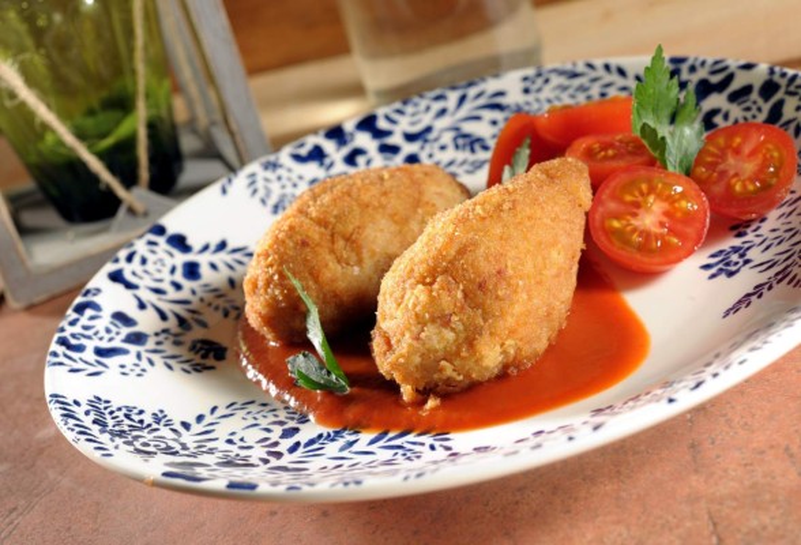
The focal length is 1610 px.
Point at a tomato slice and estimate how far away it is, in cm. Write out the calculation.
Position in the image: (649, 218)
Opposite edges: (589, 220), (709, 217)
Apparent size = sqrt((709 - 589)**2 + (220 - 217)**2) = 120 px
True size ~ 3.6 cm
Distance from the camera = focal length * true size / apparent size = 1610 * 3.6 / 120 = 48.3 cm
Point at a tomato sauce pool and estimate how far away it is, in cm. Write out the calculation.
Position in the image: (492, 402)
Opposite edges: (255, 382), (647, 349)
Apparent size = sqrt((647 - 255)**2 + (382 - 349)**2) = 393 px
True size ~ 11.1 cm
Distance from the camera = focal length * true size / apparent size = 1610 * 11.1 / 393 = 45.5 cm
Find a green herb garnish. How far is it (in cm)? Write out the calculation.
Position in the image: (666, 117)
Opposite edges: (657, 47), (684, 173)
Apparent size = sqrt((684 - 657)**2 + (173 - 47)**2) = 129 px
True size ~ 4.0 cm
Distance from the camera = focal length * true size / apparent size = 1610 * 4.0 / 129 = 49.9 cm
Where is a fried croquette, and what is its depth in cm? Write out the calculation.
Position in the image: (484, 282)
Opposite edges: (397, 380), (585, 168)
Apparent size = sqrt((585 - 397)**2 + (380 - 168)**2) = 283 px
True size ~ 7.9 cm
Distance from the camera = focal length * true size / apparent size = 1610 * 7.9 / 283 = 44.9 cm
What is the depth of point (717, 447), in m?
0.412
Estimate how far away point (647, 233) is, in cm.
48.7
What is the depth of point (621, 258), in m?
0.488
